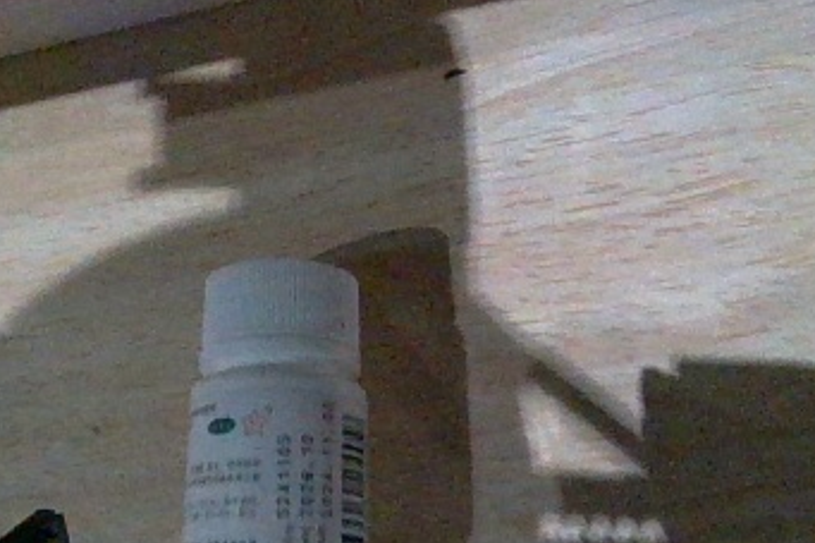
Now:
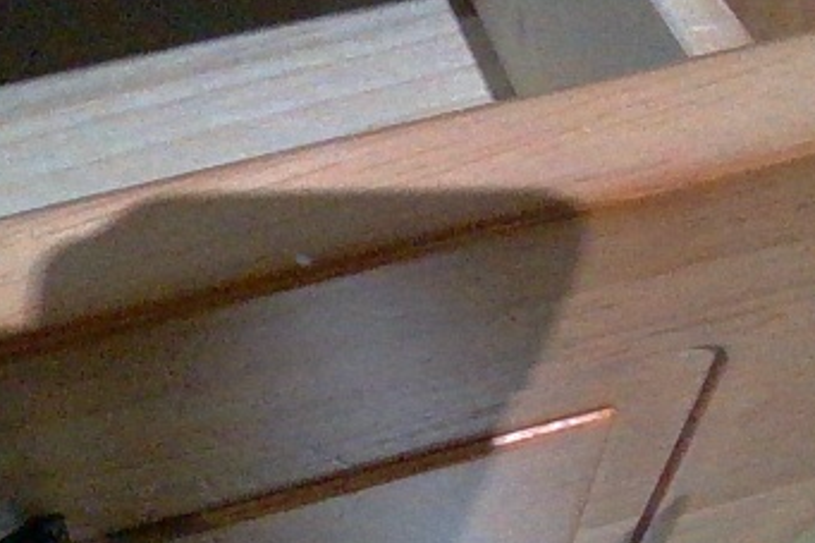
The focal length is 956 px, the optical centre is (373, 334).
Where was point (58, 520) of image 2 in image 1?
on the gripper
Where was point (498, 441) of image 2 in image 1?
out of view
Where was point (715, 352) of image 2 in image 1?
out of view
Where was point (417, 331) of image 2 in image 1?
out of view
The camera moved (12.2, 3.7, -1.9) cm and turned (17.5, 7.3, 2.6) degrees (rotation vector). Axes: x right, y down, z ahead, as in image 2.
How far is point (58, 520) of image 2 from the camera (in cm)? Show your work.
Match in image 1: it moves with the camera, so can't triangulate
Depth by eye ≈ 9.6 cm
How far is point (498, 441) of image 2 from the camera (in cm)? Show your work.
Match in image 1: out of view, so can't triangulate
Depth by eye ≈ 11.0 cm
